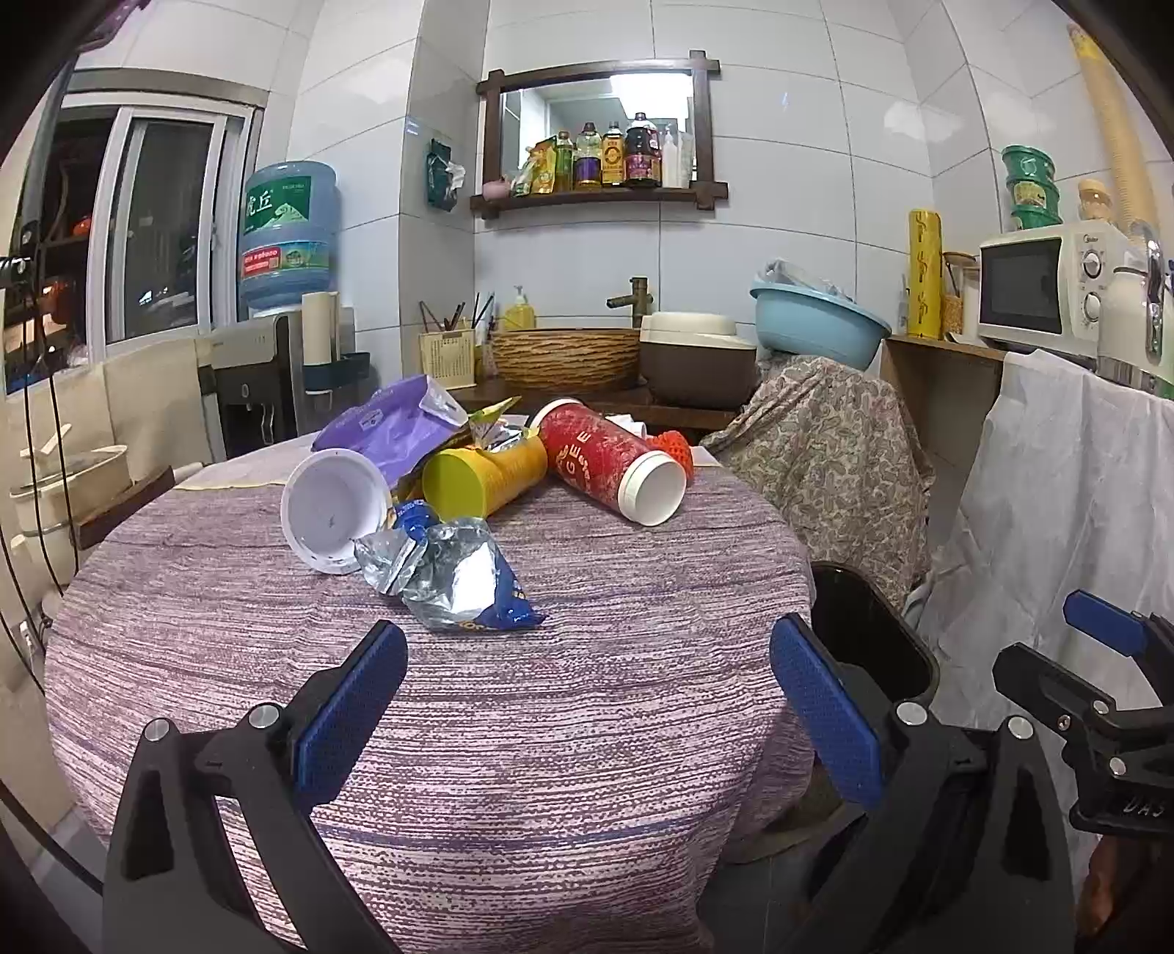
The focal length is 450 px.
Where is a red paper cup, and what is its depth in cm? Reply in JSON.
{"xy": [605, 461], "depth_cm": 38.8}
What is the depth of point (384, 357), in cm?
104.5
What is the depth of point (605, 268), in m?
1.216
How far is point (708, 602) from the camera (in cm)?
28.8
